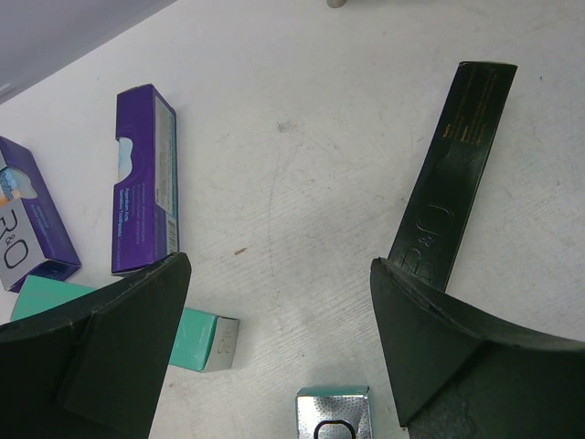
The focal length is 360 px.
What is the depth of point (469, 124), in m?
0.255
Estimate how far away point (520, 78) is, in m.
0.311
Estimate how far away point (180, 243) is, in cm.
33.7
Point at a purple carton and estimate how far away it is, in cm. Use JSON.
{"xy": [144, 233], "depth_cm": 29.2}
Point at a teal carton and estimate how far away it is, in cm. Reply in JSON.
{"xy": [204, 347], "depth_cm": 24.8}
